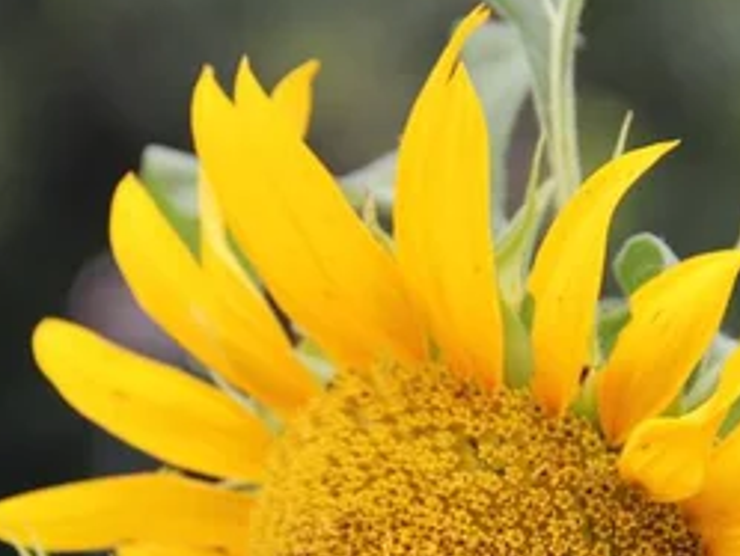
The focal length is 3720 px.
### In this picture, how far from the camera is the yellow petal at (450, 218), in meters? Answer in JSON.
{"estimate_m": 0.593}

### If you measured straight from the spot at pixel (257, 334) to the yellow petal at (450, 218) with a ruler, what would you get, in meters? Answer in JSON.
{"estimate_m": 0.061}

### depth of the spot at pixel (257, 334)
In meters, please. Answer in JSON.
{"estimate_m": 0.641}

